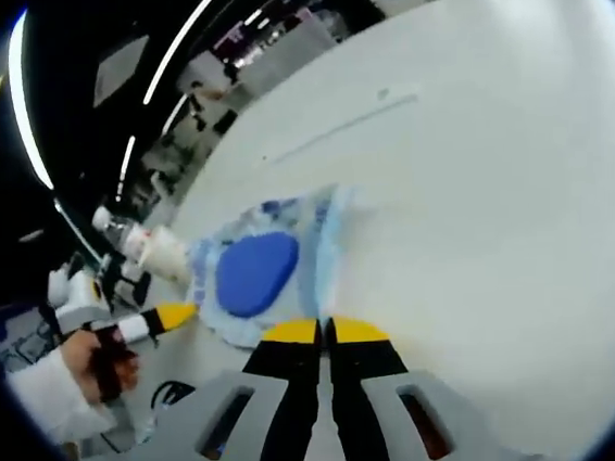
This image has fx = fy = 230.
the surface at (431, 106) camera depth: 156mm
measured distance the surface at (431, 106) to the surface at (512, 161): 96mm
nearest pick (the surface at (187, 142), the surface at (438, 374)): The surface at (438, 374)
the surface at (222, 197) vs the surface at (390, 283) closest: The surface at (390, 283)
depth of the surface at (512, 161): 89mm
